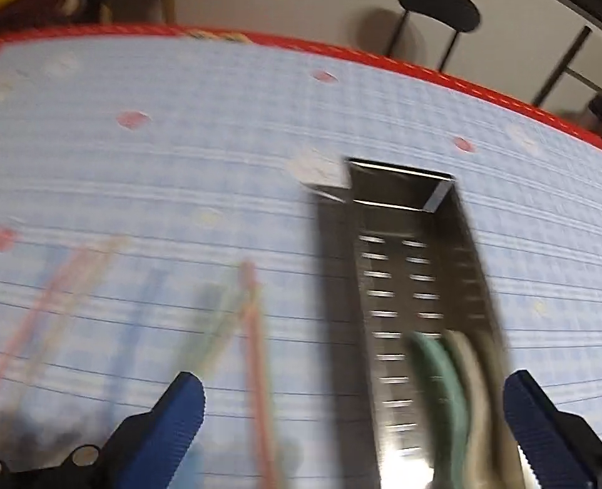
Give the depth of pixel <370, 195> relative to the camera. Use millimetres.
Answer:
315 mm
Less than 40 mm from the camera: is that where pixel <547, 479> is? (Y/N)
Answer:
N
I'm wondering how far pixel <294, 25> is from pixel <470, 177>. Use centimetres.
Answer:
100.7 cm
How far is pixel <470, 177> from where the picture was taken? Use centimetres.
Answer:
37.7 cm
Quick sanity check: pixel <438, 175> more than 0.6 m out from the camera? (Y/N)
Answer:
N
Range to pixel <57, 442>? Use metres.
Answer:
0.171 m
